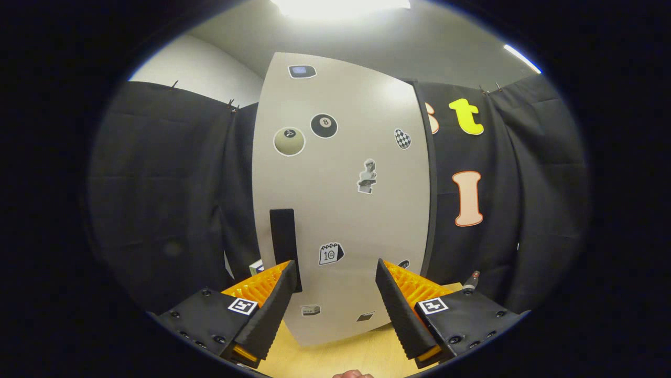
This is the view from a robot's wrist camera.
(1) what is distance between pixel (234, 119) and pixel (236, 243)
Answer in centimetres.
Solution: ~94.9cm
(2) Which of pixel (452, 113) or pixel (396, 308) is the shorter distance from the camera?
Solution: Pixel (396, 308)
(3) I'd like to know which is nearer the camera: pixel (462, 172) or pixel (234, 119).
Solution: Pixel (462, 172)
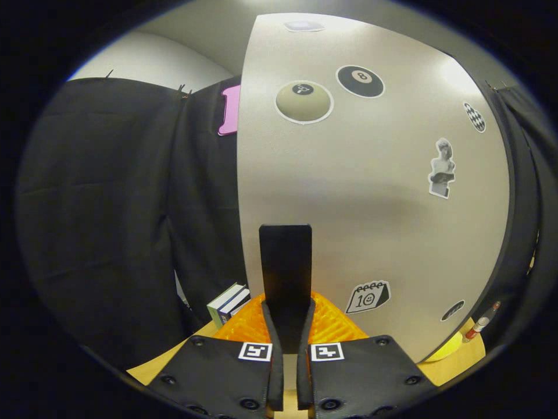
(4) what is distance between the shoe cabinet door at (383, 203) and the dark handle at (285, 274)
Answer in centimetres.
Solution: ~11.1cm
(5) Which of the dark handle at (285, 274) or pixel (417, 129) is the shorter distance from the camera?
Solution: The dark handle at (285, 274)
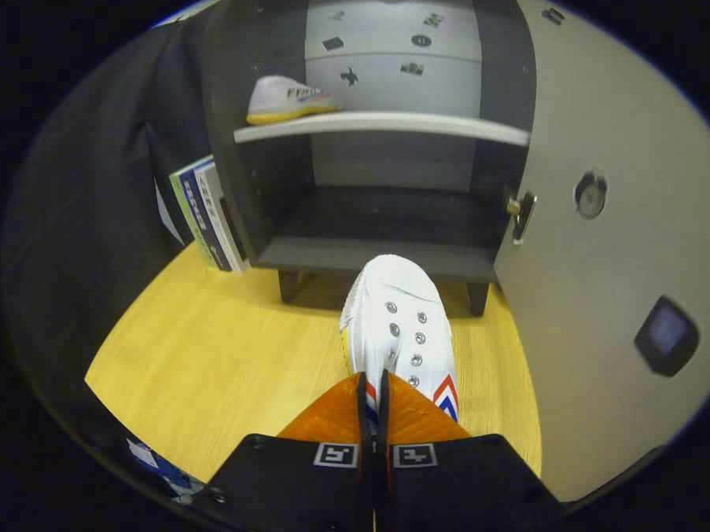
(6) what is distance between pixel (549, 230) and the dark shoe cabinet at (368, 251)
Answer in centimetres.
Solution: ~23.3cm
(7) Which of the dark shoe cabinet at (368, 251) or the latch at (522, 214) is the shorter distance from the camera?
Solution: The latch
